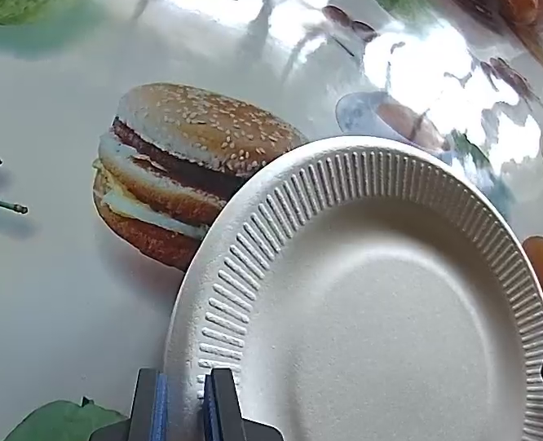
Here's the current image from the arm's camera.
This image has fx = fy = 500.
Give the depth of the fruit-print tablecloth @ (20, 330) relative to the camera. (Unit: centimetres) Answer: 13.2
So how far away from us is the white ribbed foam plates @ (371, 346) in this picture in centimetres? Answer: 16.5
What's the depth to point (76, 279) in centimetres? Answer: 14.7
